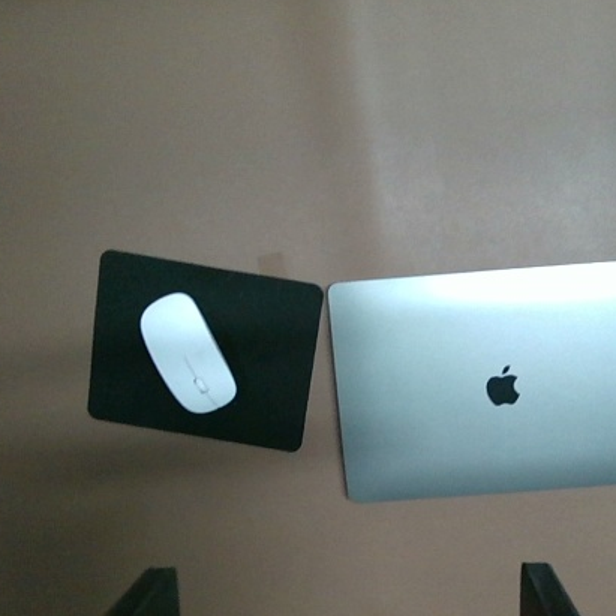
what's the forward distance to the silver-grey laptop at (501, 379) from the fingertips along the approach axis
14.8 in
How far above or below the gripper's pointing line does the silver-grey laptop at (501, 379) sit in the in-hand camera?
up: 0.4 in
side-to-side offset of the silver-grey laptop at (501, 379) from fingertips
right: 4.4 in
